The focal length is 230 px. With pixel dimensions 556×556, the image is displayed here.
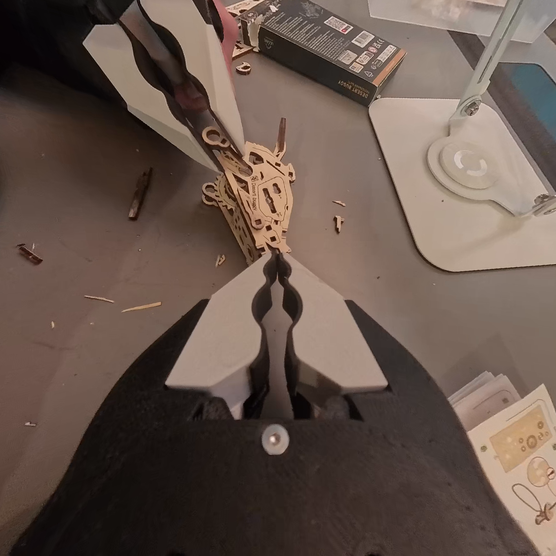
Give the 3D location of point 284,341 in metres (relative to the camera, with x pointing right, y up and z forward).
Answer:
(0.005, -0.047, 0.171)

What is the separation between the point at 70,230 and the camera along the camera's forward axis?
0.187 meters

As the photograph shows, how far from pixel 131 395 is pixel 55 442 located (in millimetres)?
138

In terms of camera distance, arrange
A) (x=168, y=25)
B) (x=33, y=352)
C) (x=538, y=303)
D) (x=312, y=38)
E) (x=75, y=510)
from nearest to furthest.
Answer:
(x=75, y=510)
(x=168, y=25)
(x=33, y=352)
(x=538, y=303)
(x=312, y=38)

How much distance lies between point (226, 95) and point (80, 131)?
0.612 ft

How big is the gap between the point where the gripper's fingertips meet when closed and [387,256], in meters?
0.110

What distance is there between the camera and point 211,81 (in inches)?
5.19

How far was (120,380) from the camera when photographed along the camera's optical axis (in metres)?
0.065

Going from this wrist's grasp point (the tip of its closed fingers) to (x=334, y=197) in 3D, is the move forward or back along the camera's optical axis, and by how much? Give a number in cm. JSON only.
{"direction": "forward", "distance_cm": 7.2}

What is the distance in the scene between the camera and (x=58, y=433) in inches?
5.49

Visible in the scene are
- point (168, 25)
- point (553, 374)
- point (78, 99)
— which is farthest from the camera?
point (78, 99)

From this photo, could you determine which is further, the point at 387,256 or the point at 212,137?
the point at 212,137

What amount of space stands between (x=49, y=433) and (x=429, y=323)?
0.268 meters

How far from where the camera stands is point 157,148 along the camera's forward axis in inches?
8.89

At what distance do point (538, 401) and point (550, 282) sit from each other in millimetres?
129

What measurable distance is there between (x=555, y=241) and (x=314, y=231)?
0.764 ft

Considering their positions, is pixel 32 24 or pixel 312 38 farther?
pixel 312 38

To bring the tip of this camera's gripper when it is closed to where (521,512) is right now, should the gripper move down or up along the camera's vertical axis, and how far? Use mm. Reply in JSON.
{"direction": "down", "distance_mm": 149}

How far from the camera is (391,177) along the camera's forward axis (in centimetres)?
23.7

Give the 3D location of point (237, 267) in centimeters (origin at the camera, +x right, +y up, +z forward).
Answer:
(-3.3, 0.8, 18.9)

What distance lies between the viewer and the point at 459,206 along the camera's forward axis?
22.9 cm

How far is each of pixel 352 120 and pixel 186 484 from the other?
33.0 cm

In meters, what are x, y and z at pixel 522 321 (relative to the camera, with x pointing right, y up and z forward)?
(0.204, -0.036, 0.194)

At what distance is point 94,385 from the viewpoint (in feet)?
0.492

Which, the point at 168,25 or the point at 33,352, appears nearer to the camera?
the point at 168,25

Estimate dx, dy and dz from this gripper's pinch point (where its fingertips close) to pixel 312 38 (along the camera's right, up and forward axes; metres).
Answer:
(0.039, 0.263, 0.118)

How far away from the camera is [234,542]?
1.46 inches
